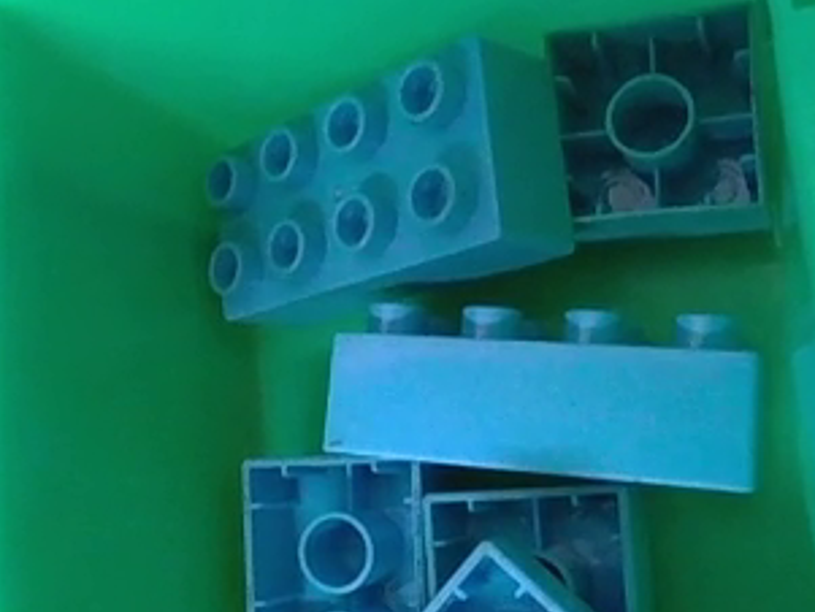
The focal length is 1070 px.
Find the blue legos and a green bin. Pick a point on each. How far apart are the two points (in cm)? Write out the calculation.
Blue legos: at (385, 177), depth ≈ 17.1 cm
Green bin: at (74, 461), depth ≈ 15.8 cm
Offset in the image plane ≈ 6.4 cm
Depth offset = 17.1 − 15.8 = 1.3 cm
Distance = √(offset in the image plane² + depth offset²) = √(6.4² + 1.3²) = 6.5 cm
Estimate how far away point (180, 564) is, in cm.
17.9
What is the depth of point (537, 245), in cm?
16.3
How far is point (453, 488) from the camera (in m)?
0.173
